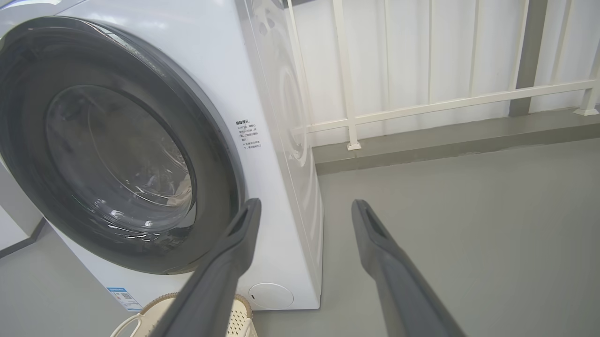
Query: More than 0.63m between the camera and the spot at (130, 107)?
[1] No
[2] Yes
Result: [1] No
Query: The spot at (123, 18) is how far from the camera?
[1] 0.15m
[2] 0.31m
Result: [2] 0.31m
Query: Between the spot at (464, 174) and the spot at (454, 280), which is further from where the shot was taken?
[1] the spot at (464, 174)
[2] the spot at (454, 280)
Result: [1] the spot at (464, 174)
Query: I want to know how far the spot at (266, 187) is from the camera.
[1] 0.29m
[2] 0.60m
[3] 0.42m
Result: [3] 0.42m
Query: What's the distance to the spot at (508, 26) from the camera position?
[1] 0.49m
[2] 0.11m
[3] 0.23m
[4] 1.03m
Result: [4] 1.03m
